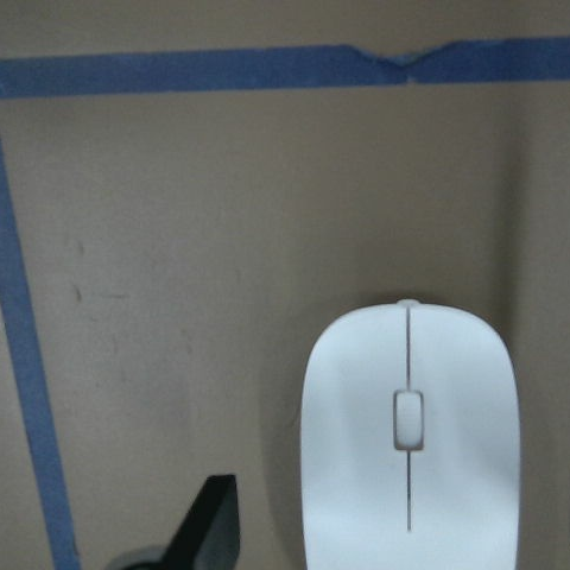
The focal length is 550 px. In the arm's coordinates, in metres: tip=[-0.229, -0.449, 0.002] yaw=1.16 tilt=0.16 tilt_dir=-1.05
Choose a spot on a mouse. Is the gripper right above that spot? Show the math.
Mouse: pixel (410, 409)
Going straight down, the gripper lands at: (402, 487)
Error right in the picture: about 0.002 m
Error up in the picture: about 0.030 m
Picture right, in the arm's axes = (cos(yaw), sin(yaw)) = (cos(1.16), sin(1.16)) = (0.399, 0.917)
Picture up, in the arm's axes = (-sin(yaw), cos(yaw)) = (-0.917, 0.399)
Move = error right * picture right + error up * picture up = 0.002 * (0.399, 0.917) + 0.030 * (-0.917, 0.399) = (-0.027, 0.014) m
Target = tip + move = (-0.229, -0.449) + (-0.027, 0.014) = (-0.256, -0.435) m
Length of the move = sqrt((-0.027)^2 + 0.014^2) = 0.030 m
Lined up (within 0.02 m)? 0.030 >= 0.02, so no
